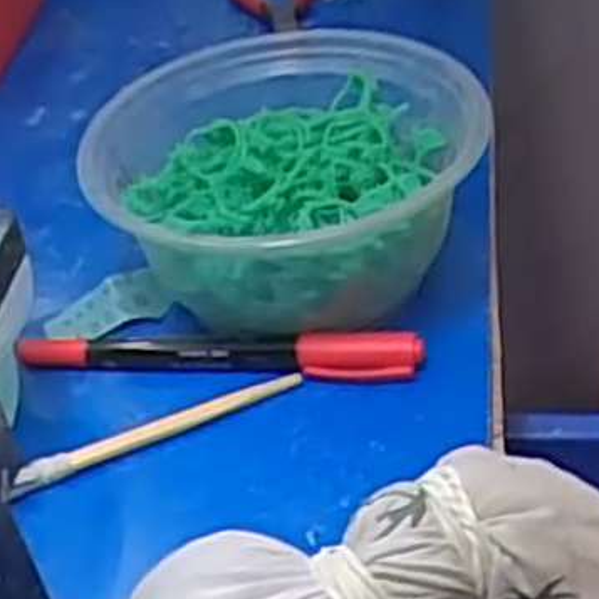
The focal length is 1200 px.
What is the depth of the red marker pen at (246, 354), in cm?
40.5
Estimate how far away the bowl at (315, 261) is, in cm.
42.7
